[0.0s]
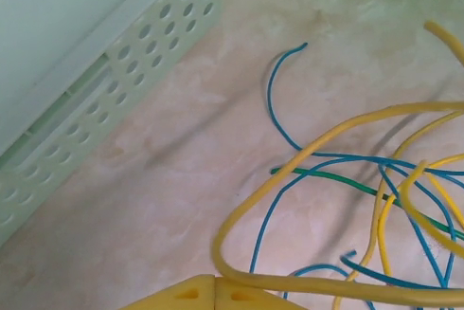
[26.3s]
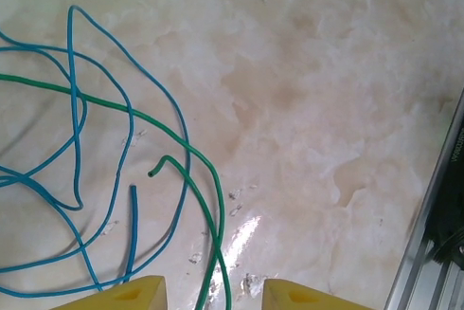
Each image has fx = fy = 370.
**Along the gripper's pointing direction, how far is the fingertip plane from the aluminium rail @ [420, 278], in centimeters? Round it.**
15 centimeters.

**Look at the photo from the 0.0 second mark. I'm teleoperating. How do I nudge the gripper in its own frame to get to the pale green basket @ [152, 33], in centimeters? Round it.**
3 centimeters left, 5 centimeters up and 13 centimeters forward.

